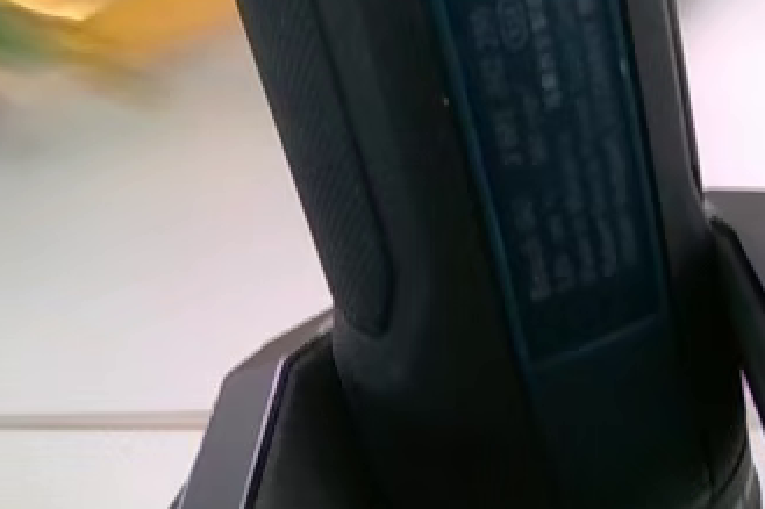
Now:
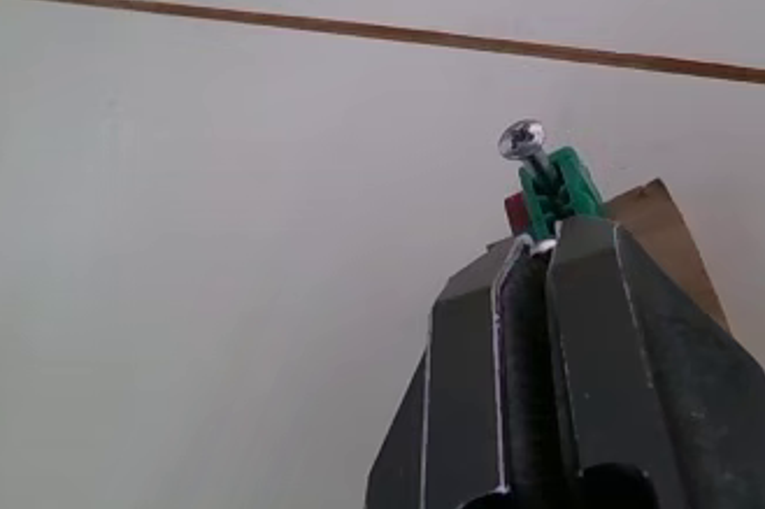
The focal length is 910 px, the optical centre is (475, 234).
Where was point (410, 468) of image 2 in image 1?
on the gripper
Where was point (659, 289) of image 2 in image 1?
on the gripper
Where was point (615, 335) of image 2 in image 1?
on the gripper
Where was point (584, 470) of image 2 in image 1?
on the gripper
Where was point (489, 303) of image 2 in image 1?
on the gripper
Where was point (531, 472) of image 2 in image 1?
on the gripper
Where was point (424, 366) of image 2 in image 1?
on the gripper
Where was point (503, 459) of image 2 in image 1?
on the gripper
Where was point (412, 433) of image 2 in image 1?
on the gripper
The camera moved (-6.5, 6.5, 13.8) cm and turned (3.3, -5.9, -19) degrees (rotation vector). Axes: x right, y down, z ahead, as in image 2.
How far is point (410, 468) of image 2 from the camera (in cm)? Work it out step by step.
Match in image 1: it moves with the camera, so can't triangulate
Depth by eye ≈ 6.8 cm
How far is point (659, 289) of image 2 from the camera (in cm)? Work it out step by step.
Match in image 1: it moves with the camera, so can't triangulate
Depth by eye ≈ 7.5 cm
